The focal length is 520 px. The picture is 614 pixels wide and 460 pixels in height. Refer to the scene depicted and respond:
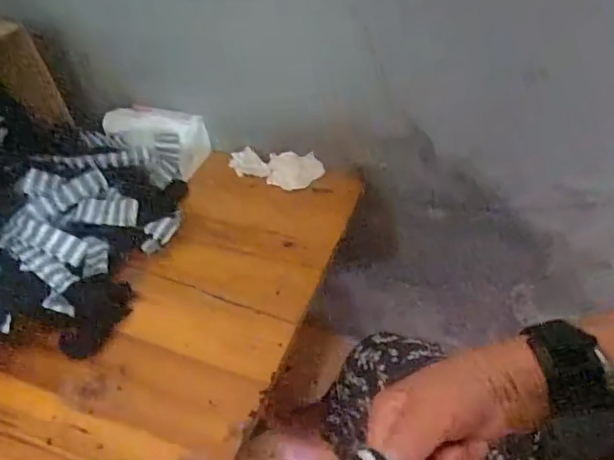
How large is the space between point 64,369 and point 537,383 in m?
0.484

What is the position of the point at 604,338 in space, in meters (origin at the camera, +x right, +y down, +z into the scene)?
(0.195, 0.071, 0.341)

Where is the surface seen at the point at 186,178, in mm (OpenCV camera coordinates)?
(-174, -74, 741)

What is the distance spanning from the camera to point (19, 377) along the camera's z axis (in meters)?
0.567

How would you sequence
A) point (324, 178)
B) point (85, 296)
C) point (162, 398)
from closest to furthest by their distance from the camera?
point (162, 398) → point (85, 296) → point (324, 178)

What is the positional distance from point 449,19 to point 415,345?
34.3 cm

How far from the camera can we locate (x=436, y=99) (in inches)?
23.10

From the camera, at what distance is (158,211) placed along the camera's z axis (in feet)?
2.255

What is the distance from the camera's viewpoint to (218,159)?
0.777 metres

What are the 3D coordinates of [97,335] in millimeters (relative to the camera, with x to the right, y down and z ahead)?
(-246, 124, 602)

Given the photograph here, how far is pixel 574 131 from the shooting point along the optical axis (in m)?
0.588

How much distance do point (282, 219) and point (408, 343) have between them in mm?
241

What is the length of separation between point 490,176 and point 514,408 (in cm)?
38.7

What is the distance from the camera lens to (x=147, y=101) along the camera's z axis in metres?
0.762

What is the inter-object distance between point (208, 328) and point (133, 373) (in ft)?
0.306

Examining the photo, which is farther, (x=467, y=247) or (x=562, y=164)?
(x=467, y=247)

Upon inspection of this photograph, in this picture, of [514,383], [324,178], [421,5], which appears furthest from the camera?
[324,178]

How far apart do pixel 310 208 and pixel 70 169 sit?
32.6 centimetres

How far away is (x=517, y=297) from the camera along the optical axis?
0.820m

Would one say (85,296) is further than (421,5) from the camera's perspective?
Yes

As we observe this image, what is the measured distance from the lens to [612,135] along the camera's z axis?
0.574 m

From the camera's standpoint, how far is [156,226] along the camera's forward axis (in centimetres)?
66.9

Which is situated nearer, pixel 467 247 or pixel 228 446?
pixel 228 446
